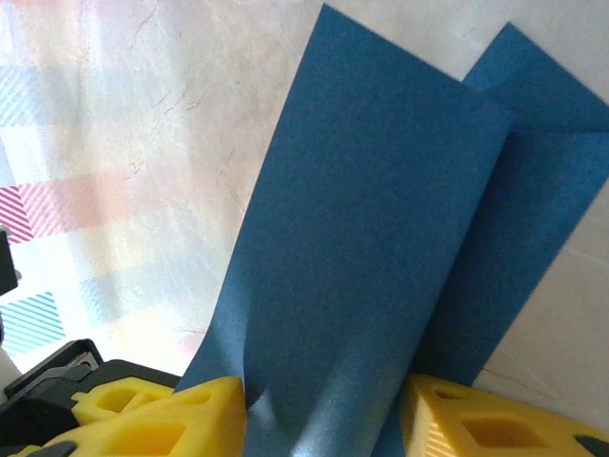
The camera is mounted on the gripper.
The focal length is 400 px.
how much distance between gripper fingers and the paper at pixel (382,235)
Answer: 4.2 cm.
